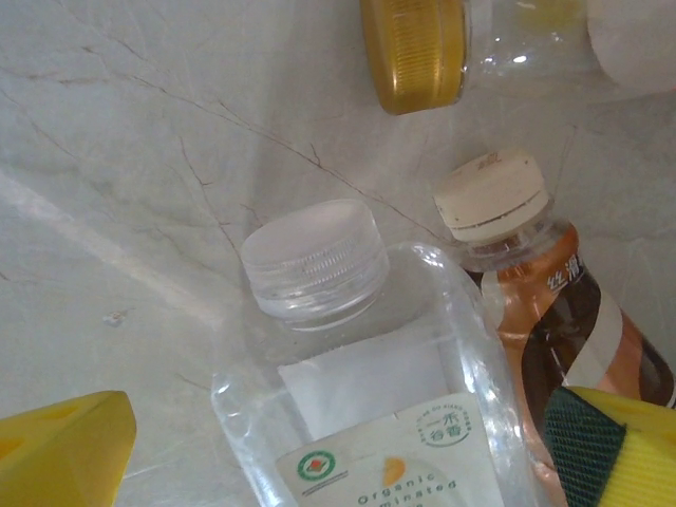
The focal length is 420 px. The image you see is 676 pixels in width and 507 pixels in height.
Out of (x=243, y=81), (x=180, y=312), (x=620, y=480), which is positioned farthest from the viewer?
(x=180, y=312)

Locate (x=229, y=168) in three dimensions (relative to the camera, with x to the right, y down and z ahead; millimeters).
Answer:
(-34, -29, 137)

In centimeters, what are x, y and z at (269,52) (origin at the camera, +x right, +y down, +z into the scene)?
(-1.9, -6.2, 12.6)

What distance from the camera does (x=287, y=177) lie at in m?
0.140

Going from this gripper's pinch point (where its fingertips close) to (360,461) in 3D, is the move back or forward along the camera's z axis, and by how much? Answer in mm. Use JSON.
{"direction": "forward", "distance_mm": 29}

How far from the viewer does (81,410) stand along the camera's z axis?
7.9cm

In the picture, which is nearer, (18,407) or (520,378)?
(520,378)

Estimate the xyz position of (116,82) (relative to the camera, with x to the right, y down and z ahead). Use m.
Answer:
(-0.065, -0.052, 0.124)

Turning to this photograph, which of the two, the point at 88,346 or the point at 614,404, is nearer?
the point at 614,404

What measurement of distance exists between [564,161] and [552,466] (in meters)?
0.105

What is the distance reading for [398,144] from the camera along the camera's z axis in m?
0.141

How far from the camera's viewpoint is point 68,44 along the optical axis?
0.391 ft

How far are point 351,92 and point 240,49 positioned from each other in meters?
0.036

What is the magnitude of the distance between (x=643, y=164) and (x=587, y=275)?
60 millimetres

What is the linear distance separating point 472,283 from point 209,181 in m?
0.092

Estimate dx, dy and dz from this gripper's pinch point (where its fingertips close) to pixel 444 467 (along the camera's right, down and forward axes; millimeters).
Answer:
(33, 30, 34)

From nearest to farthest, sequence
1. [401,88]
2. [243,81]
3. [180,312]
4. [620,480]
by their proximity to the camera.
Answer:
[620,480]
[401,88]
[243,81]
[180,312]

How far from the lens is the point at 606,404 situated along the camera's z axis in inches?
3.13

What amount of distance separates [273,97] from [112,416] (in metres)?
0.099

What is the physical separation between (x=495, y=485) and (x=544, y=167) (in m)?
0.110

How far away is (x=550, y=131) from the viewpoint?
0.476ft

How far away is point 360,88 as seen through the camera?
0.436 feet

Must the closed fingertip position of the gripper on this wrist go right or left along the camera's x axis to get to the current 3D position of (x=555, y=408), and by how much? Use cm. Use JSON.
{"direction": "right", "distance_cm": 4.7}

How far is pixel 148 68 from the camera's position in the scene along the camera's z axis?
0.124 metres

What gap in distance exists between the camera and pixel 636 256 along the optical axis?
16.8cm

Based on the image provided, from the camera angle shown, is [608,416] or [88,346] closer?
[608,416]

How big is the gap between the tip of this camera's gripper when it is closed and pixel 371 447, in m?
0.037
